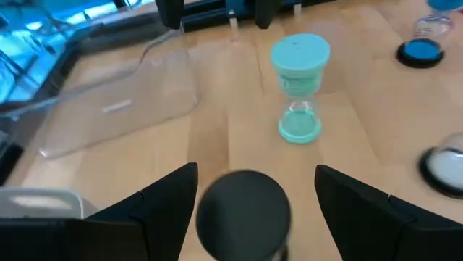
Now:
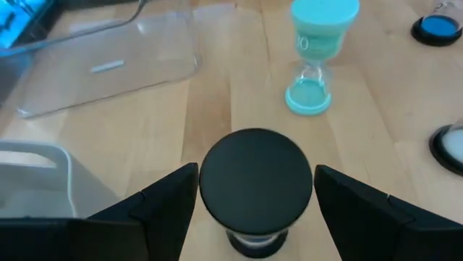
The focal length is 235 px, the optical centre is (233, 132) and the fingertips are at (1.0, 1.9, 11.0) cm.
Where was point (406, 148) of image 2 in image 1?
[395, 171]
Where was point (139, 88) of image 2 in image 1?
[145, 125]
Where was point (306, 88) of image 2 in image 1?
[296, 118]
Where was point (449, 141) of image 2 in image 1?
[435, 163]
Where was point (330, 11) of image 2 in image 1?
[305, 57]
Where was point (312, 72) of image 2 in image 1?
[299, 104]
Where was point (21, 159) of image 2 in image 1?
[42, 203]
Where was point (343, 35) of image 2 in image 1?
[320, 74]
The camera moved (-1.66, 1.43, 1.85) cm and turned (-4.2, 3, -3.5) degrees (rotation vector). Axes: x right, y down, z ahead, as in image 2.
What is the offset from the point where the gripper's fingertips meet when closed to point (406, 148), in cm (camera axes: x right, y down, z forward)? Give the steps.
Match in image 1: (395, 171)
Lens distortion: small
With the camera's turn undone = (395, 171) rotated by (4.2, -3, 3.5) degrees = (374, 161)
Parallax in x = 374 − 406 = -32 px
Pixels from centre = 374 − 233 = 141 px
Depth = (focal length × move right − pixels from centre × move ahead) / parallax = (235 × (-1.66) − 141 × 1.85) / (-32) = (-390.1 − 260.85) / (-32) = -650.95 / (-32) = 20.3 cm
Right of the camera ≈ 15.2 cm
Down from the camera ≈ 1.4 cm
Offset = (right, down, depth) − fingertips = (15.2, 1.4, 20.3) − (1.0, 1.9, 11.0) = (14.2, -0.5, 9.3) cm
Is that point where the fingertips would close? no
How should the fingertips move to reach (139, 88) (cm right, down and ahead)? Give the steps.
Match in image 1: (145, 125)
Lens distortion: small, but there's too little parallax to triangulate reliably
Depth by eye ≈ 27.8 cm
Right of the camera = (x − centre x) × depth / focal length = (139 − 233) × 27.8 / 235 = -11.1 cm
Down from the camera = (y − centre y) × depth / focal length = (88 − 132) × 27.8 / 235 = -5.2 cm
Offset = (right, down, depth) − fingertips = (-11.1, -5.2, 27.8) − (1.0, 1.9, 11.0) = (-12.1, -7.1, 16.8) cm
Is that point where the fingertips would close? no
